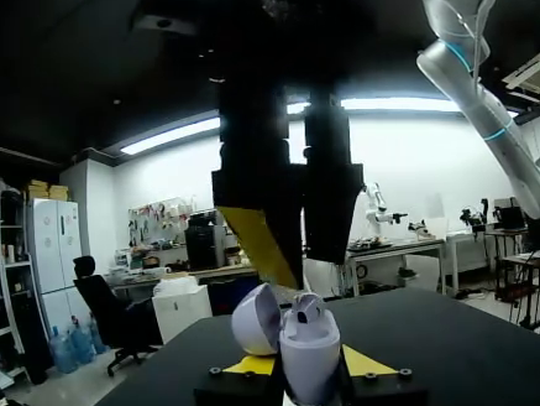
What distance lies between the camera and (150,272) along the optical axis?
2.89 meters

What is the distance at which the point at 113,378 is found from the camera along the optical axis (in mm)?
1637

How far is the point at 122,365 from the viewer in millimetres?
1900

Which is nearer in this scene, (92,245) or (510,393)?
(510,393)

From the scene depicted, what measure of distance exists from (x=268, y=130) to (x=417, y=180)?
3.43 meters

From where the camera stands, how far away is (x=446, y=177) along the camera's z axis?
2896 mm

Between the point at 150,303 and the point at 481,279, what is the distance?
12.974ft

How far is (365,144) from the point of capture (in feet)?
10.34

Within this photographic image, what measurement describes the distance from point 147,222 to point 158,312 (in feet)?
5.75

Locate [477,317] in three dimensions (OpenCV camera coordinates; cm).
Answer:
(38.6, 20.2, 33.8)

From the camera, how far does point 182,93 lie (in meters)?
3.14

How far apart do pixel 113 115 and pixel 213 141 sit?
1688 mm

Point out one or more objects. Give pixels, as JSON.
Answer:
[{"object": "case", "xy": [309, 348]}]

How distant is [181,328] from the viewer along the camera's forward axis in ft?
6.65

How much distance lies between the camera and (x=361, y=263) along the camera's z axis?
2.82 m

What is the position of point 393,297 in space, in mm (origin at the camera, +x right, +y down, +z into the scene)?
(328, 248, 607)

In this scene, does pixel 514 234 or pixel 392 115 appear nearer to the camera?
pixel 514 234

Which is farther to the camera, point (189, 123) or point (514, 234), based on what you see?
point (189, 123)
